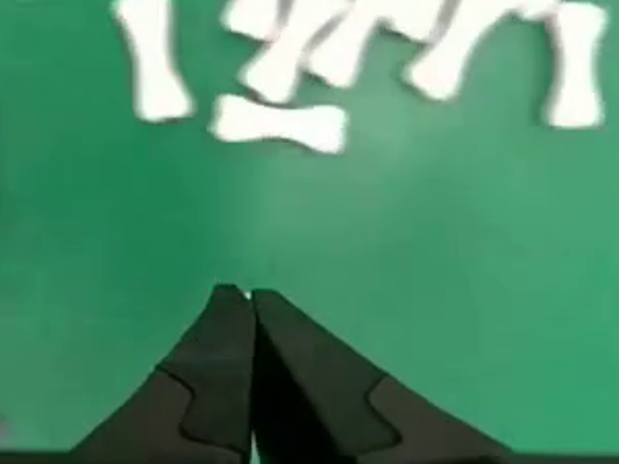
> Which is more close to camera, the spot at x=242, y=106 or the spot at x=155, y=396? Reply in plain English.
The spot at x=155, y=396 is the nearer one.
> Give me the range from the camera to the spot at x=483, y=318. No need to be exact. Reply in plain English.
Close to 161 mm.
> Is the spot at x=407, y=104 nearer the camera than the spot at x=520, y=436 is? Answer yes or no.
Yes
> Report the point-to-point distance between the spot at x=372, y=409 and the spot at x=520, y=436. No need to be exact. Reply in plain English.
Looks like 113 mm.
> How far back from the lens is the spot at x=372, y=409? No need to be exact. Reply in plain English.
I'd estimate 69 mm.
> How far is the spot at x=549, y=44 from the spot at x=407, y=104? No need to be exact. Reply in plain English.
roughly 33 mm
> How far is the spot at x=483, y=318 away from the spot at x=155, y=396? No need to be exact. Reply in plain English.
I'd say 108 mm.
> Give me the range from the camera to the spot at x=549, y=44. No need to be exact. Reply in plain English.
Looks like 151 mm.
